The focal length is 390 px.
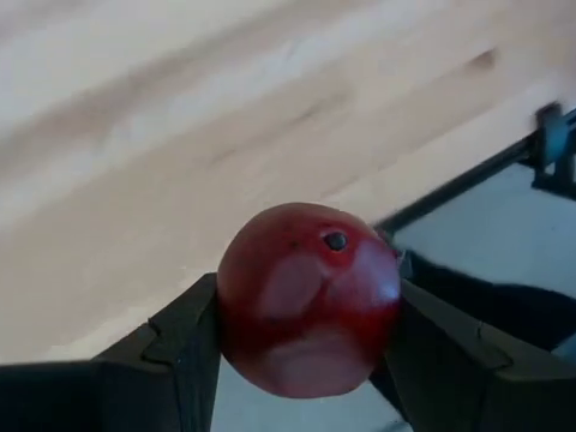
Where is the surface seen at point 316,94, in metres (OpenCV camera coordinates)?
(0.019, -0.085, 0.275)

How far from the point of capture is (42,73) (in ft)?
0.68

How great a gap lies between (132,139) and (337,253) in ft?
0.65

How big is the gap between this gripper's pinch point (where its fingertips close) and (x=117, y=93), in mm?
182

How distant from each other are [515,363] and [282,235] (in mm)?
47

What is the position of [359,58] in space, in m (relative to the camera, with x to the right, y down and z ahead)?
(0.050, -0.112, 0.278)

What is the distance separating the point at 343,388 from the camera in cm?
8.8

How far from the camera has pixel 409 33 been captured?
0.941ft

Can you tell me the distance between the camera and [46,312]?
254mm

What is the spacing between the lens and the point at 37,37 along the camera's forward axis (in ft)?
0.66

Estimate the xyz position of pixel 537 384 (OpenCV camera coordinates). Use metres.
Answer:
(0.034, 0.023, 0.054)

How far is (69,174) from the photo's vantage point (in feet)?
0.76

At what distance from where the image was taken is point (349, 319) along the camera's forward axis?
0.08 metres

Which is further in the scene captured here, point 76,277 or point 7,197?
point 76,277

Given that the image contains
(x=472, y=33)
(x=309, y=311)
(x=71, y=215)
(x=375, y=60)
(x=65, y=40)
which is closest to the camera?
(x=309, y=311)

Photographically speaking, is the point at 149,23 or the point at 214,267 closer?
the point at 149,23

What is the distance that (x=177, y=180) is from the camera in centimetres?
25.8

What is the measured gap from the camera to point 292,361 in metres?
0.08

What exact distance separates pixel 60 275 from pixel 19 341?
0.188 feet

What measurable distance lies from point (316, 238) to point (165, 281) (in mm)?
223

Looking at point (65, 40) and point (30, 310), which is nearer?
point (65, 40)

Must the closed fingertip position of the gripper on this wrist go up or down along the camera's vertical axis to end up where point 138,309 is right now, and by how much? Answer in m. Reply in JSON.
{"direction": "down", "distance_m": 0.048}

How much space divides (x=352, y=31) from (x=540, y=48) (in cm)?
18.4

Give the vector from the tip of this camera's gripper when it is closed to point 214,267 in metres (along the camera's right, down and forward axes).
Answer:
(-0.060, 0.019, 0.182)

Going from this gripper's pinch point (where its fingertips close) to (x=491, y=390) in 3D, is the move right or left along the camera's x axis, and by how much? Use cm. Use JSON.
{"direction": "right", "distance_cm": 2.8}

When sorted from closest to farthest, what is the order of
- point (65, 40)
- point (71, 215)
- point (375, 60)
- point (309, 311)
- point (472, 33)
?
point (309, 311) → point (65, 40) → point (71, 215) → point (375, 60) → point (472, 33)

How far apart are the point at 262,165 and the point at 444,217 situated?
7.68 inches
